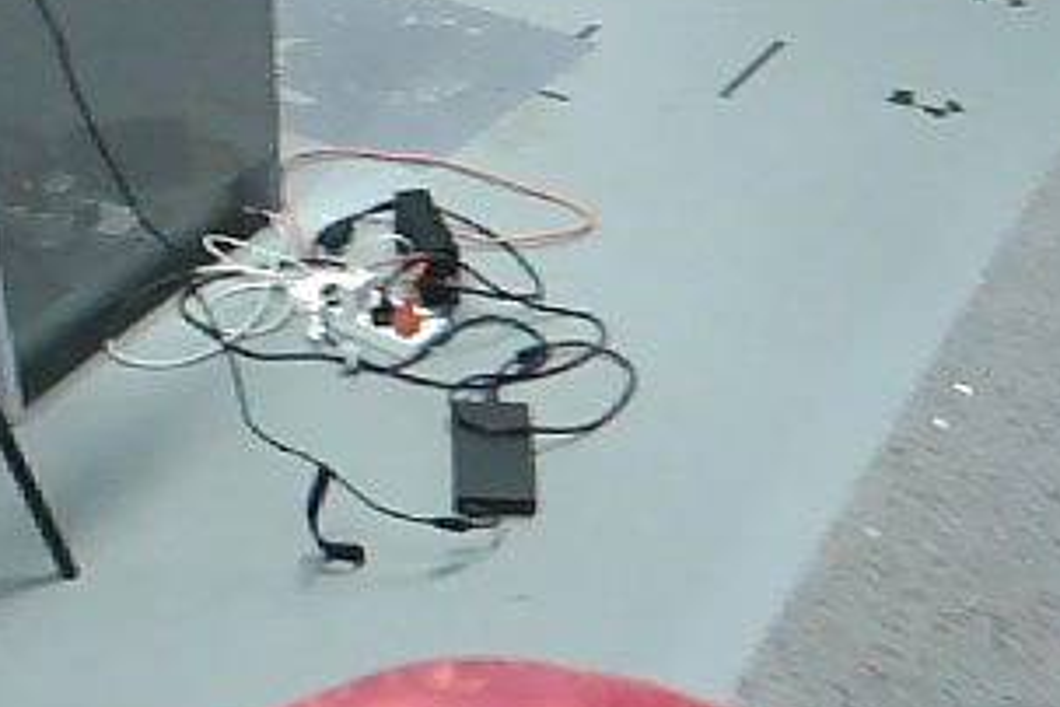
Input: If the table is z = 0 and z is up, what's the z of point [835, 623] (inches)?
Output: Roughly 0.0 inches.
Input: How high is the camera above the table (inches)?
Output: Roughly 16.6 inches.
